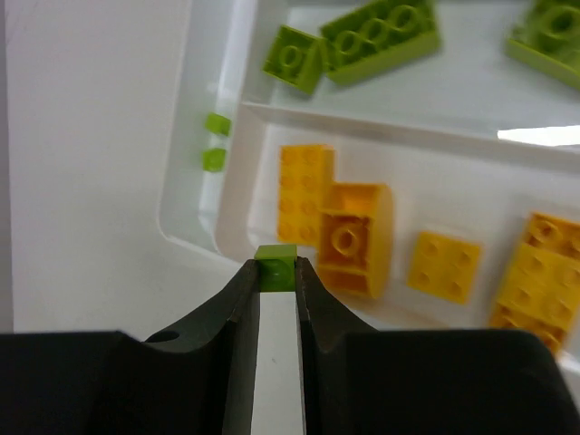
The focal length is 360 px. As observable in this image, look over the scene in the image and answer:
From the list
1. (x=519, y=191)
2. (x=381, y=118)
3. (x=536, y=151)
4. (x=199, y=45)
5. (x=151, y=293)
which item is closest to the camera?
(x=536, y=151)

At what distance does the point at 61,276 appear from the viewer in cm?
43.5

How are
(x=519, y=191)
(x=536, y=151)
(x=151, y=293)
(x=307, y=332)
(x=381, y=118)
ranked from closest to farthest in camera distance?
(x=307, y=332), (x=536, y=151), (x=519, y=191), (x=381, y=118), (x=151, y=293)

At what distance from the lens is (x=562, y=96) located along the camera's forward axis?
17.1 cm

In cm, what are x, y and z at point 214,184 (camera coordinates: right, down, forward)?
(-6.3, -2.9, 29.2)

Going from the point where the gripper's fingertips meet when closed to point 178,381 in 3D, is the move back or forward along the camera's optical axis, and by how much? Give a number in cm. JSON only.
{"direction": "back", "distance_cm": 10.0}

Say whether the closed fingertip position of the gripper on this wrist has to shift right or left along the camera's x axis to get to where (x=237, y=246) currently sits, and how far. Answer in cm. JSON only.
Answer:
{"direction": "left", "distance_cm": 3.5}

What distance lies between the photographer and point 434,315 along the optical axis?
8.11 inches

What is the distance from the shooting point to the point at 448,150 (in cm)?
19.4

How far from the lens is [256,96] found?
239 mm

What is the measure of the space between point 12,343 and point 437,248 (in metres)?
0.18

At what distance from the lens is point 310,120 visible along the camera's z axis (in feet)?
0.75

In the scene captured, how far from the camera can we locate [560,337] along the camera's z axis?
0.524 feet

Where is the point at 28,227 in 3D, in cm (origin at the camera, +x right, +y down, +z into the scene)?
(-35.4, 1.1, 47.7)

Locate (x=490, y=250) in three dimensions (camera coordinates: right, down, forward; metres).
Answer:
(0.106, 0.016, 0.190)

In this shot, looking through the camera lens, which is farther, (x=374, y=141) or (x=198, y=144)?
(x=198, y=144)

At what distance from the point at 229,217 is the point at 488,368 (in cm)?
23.9

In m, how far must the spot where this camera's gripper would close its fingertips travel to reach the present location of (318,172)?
0.09

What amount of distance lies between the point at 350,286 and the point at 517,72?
140 millimetres

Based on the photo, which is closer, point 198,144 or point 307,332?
point 307,332

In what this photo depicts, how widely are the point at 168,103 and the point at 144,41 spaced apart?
0.07 metres

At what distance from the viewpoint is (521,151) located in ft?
0.55

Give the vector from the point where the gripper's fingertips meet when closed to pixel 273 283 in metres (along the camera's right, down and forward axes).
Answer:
(-0.002, 0.005, -0.009)

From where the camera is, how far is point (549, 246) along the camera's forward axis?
6.35 inches

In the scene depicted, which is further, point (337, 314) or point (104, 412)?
point (337, 314)

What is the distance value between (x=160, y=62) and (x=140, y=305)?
233 millimetres

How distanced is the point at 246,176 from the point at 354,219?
10.5cm
